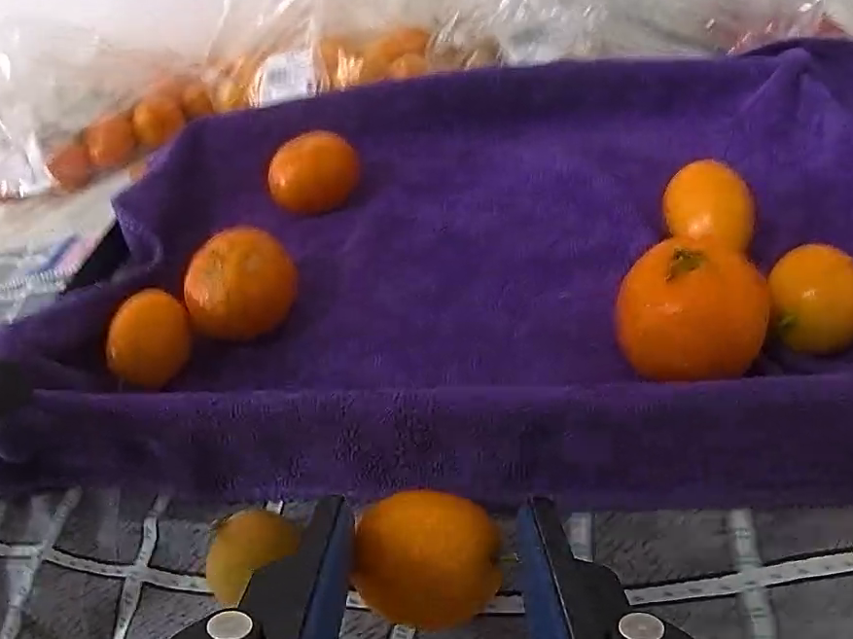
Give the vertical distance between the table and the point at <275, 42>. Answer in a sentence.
The point at <275, 42> is 48 millimeters above the table.
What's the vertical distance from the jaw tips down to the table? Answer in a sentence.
To bring its tips level with the table, the hand must descend 21 millimeters.
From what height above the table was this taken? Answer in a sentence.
The lens's height over the table is 139 millimeters.
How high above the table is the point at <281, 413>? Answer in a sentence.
The point at <281, 413> is 33 millimeters above the table.
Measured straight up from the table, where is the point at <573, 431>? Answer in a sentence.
Measured up from the table, the point at <573, 431> is at 28 millimeters.
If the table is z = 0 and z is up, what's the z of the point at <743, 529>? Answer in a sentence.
Measured up from the table, the point at <743, 529> is at 0 millimeters.
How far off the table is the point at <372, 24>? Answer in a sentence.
Measured up from the table, the point at <372, 24> is at 46 millimeters.
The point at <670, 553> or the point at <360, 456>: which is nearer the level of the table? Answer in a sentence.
The one that's lower is the point at <670, 553>.
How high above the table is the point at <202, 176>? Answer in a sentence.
Relative to the table, the height of the point at <202, 176> is 19 millimeters.
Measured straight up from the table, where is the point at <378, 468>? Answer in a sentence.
The point at <378, 468> is 17 millimeters above the table.
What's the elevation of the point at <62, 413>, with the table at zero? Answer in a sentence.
Measured up from the table, the point at <62, 413> is at 33 millimeters.
